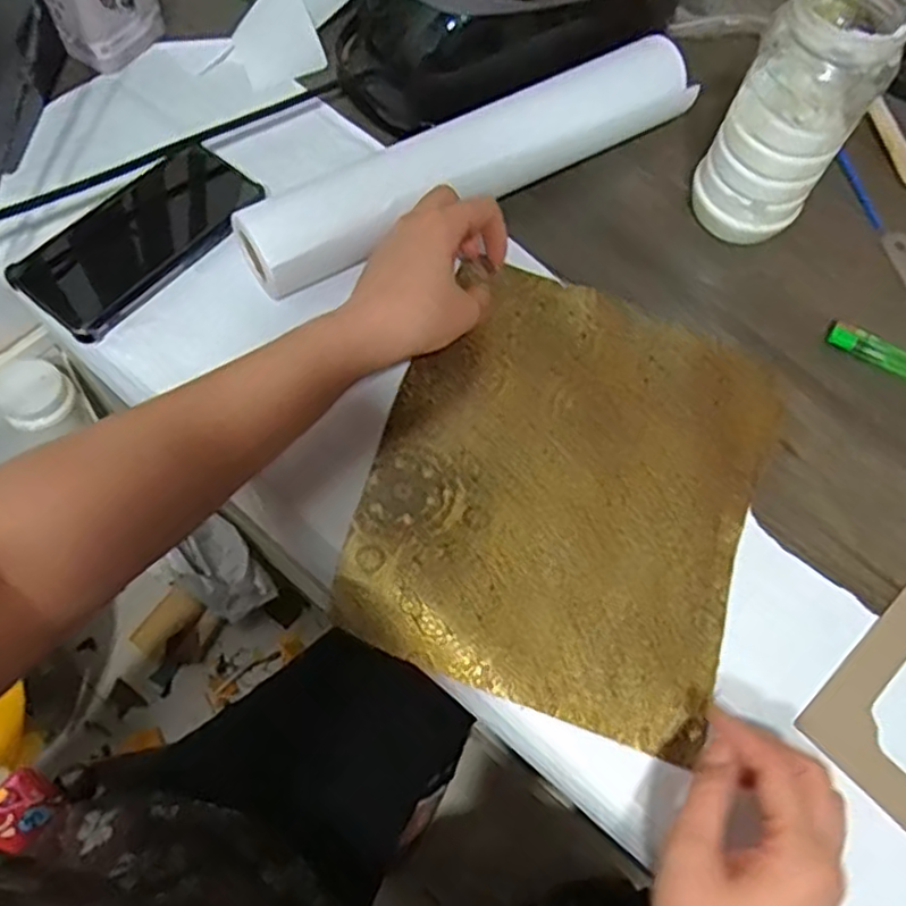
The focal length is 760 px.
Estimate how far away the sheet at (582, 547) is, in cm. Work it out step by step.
Opposite edges: (646, 314), (500, 697)
Physical size ≈ 25.9 cm
Size in pixels = √((646 − 500)² + (697 − 314)²) = 410 px
Depth = focal length × physical size / size in pixels = 760 × 25.9 / 410 = 48.0 cm
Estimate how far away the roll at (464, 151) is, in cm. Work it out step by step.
Opposite edges: (248, 260), (685, 71)
Physical size ≈ 34.1 cm
Size in pixels = √((685 − 248)² + (260 − 71)²) = 476 px
Depth = focal length × physical size / size in pixels = 760 × 34.1 / 476 = 54.4 cm
